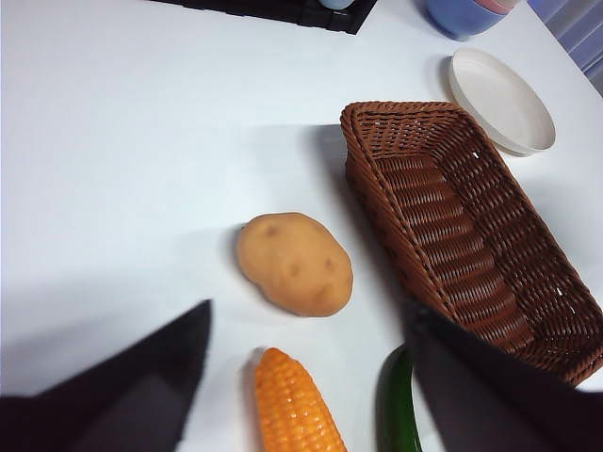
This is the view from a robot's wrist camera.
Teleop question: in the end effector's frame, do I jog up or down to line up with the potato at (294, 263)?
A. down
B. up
A
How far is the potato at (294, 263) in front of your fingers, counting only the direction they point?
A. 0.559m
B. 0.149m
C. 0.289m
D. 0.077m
B
